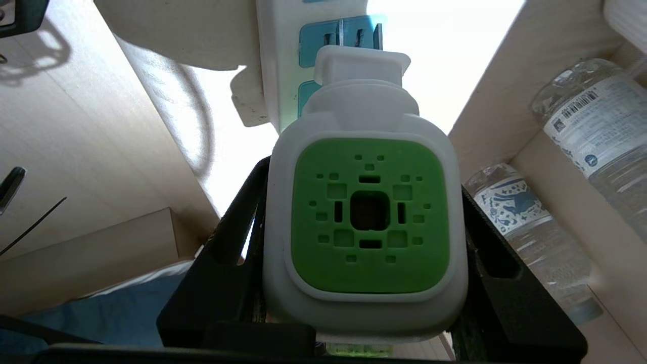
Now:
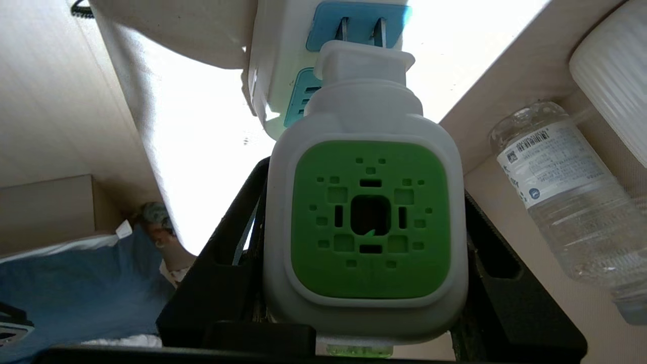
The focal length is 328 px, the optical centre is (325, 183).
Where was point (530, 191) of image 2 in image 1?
[586, 158]
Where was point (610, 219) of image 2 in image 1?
out of view
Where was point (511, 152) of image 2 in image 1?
[557, 121]
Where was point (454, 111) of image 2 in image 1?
[479, 91]
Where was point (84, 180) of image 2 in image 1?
[164, 213]
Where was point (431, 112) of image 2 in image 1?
[455, 94]
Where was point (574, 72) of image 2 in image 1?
[610, 20]
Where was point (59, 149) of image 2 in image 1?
[141, 189]
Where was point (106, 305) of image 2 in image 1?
hidden
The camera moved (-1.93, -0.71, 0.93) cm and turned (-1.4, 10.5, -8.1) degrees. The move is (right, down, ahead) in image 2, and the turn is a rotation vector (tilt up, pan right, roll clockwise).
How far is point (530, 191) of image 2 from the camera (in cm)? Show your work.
Same point in image 1: (586, 158)
Lens distortion: small
Without the rotation = (586, 158) rotated by (1.4, -10.5, 8.1) degrees = (501, 182)
Shift in x = 501 − 530 = -29 px
Pixels from centre = 501 − 325 = 176 px
Depth = (focal length × move right − pixels from centre × move ahead) / shift = (328 × (-1.93) − 176 × 0.93) / (-29) = (-633.04 − 163.68) / (-29) = -796.72 / (-29) = 27.5 cm
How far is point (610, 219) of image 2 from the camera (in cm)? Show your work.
Same point in image 1: out of view, so can't triangulate
Depth by eye ≈ 25.0 cm
